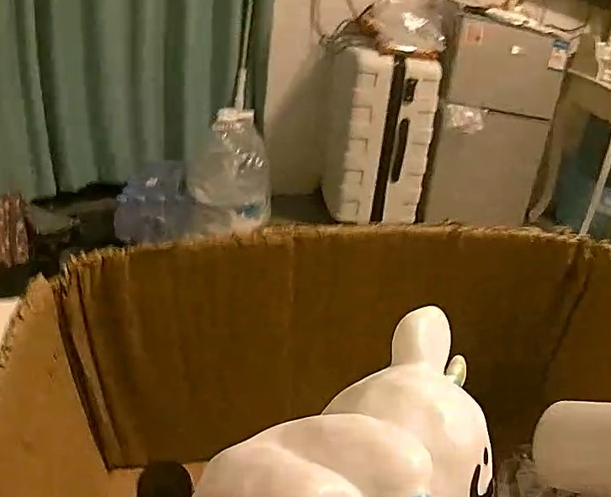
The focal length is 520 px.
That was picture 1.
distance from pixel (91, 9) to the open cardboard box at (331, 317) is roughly 1.87m
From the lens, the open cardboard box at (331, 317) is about 0.24m away.
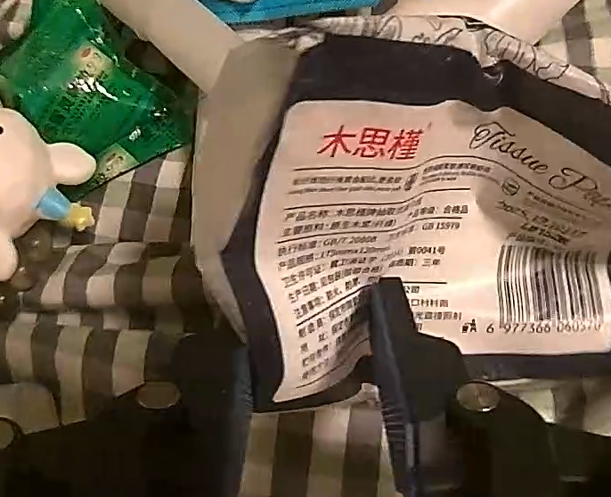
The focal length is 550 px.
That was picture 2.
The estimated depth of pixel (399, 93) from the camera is 0.08m.
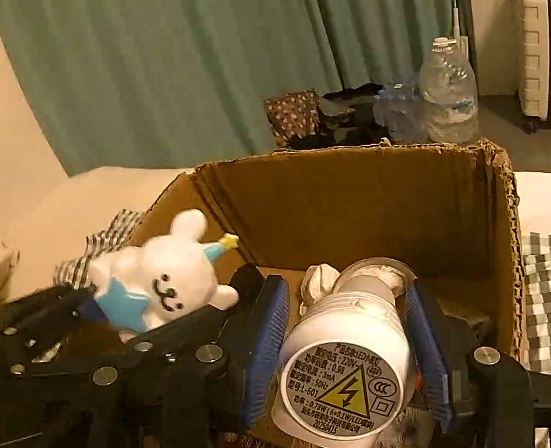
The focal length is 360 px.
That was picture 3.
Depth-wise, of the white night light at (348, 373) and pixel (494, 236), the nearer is the white night light at (348, 373).
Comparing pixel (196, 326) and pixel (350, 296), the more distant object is pixel (196, 326).
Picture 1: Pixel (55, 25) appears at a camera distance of 1.62m.
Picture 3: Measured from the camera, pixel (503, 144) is 1.28m away.
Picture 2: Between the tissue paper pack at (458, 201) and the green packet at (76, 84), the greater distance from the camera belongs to the green packet.
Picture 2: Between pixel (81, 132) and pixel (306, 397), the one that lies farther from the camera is pixel (81, 132).
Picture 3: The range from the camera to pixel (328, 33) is 1.84m.
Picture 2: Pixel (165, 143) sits 0.18m from the camera.
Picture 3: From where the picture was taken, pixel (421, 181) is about 0.23m away.
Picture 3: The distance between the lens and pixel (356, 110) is 1.78m.
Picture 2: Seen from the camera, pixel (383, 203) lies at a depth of 0.10m.
